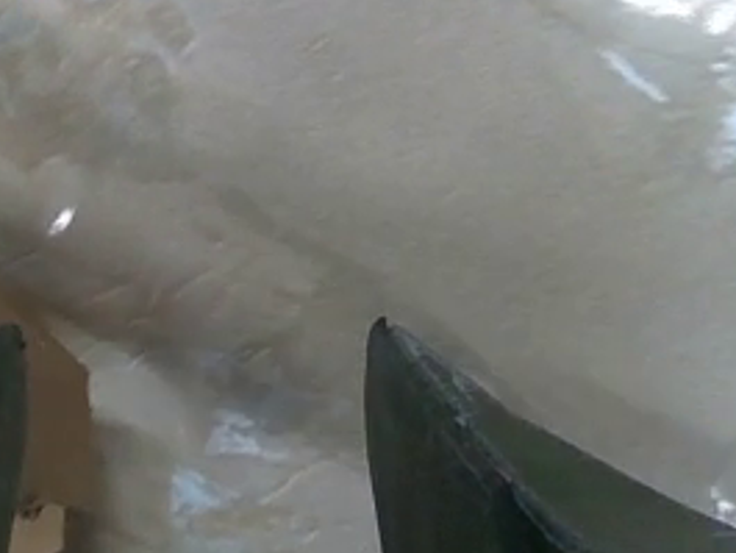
**the depth at the surface at column 648, row 9 in inches?**
Around 7.3 in

**What distance is the surface at column 245, row 540 from the camera at in inches?**
Around 8.4 in

**How far from the camera would you say the surface at column 131, row 457 is in inches?**
Around 8.4 in

**What's the camera depth reading for the surface at column 104, row 315 in inches?**
Around 8.3 in

**What's the camera's distance to the surface at column 65, row 287 in inches?**
Around 8.3 in

